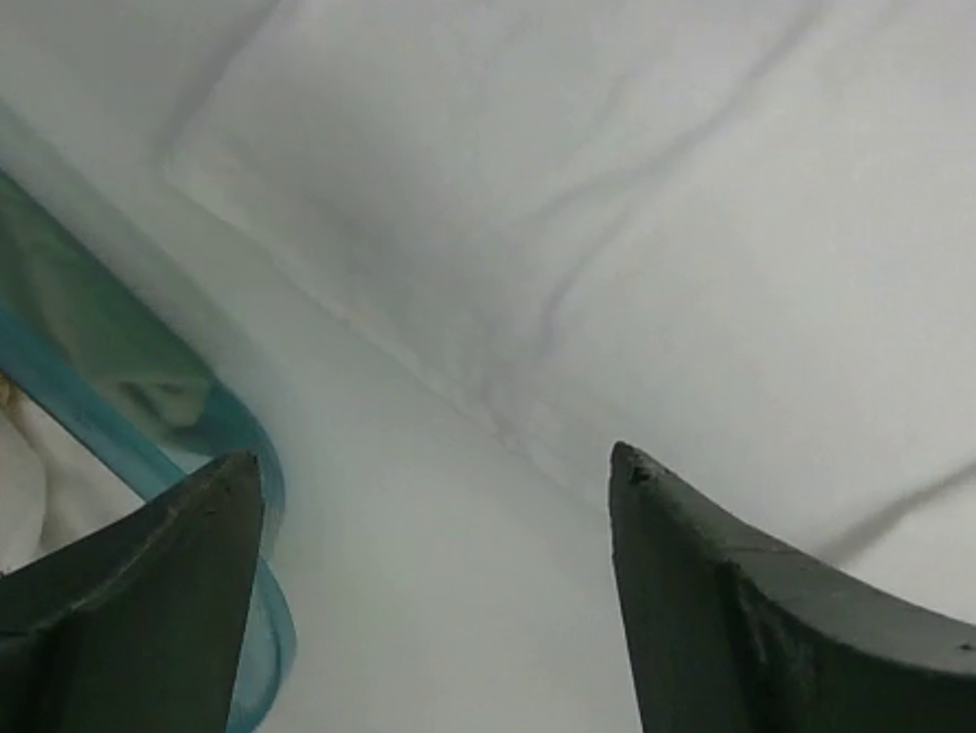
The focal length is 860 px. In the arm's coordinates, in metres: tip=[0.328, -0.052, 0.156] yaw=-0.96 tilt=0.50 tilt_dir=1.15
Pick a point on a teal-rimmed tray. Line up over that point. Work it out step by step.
Teal-rimmed tray: at (42, 361)
Going straight down, the gripper lands at: (554, 241)
Gap right in the image ≈ -0.127 m
Gap up in the image ≈ -0.020 m
Image right, in the arm's axes = (cos(yaw), sin(yaw)) = (cos(-0.96), sin(-0.96)) = (0.574, -0.819)
Image up, in the arm's axes = (-sin(yaw), cos(yaw)) = (0.819, 0.574)
Move = gap right × image right + gap up × image up = -0.127 × (0.574, -0.819) + (-0.020) × (0.819, 0.574) = (-0.089, 0.093) m
Target = tip + move = (0.328, -0.052) + (-0.089, 0.093) = (0.239, 0.041) m
Length of the move = √((-0.089)² + 0.093²) = 0.129 m
Already lined up (within 0.02 m)? 0.129 ≥ 0.02, so no
